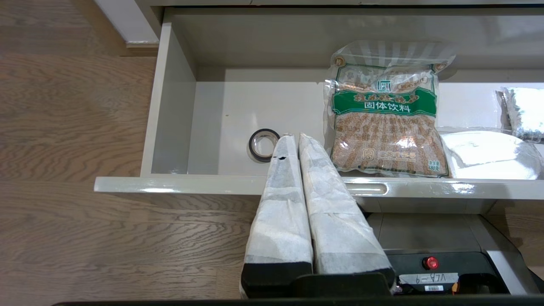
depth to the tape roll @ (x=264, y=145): 0.563 m
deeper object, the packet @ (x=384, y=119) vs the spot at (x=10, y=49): The spot at (x=10, y=49)
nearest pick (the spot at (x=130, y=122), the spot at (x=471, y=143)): The spot at (x=471, y=143)
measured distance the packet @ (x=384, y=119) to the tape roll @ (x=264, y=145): 0.235 m
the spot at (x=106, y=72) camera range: 1.099 m
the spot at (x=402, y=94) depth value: 0.550 m
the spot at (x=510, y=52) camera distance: 0.536 m
